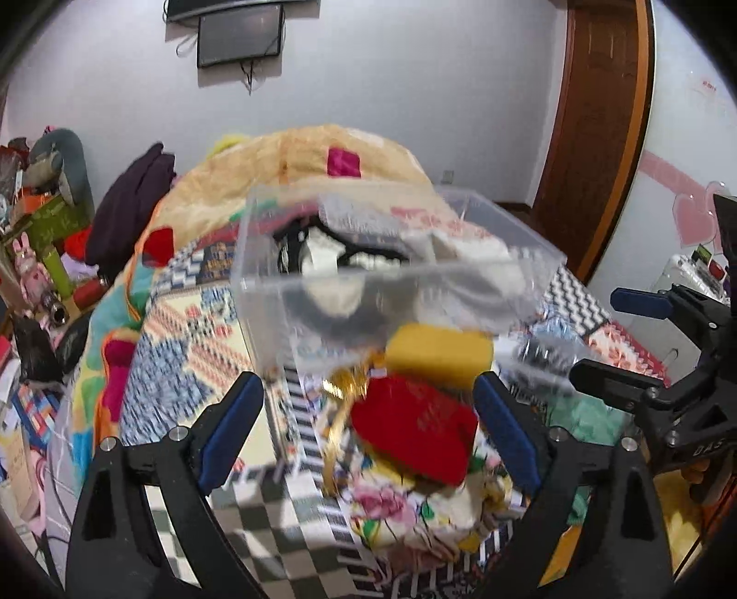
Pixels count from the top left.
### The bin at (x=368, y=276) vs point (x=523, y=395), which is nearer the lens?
the bin at (x=368, y=276)

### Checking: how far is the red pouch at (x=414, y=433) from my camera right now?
0.127 meters

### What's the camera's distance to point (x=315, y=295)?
0.145 meters

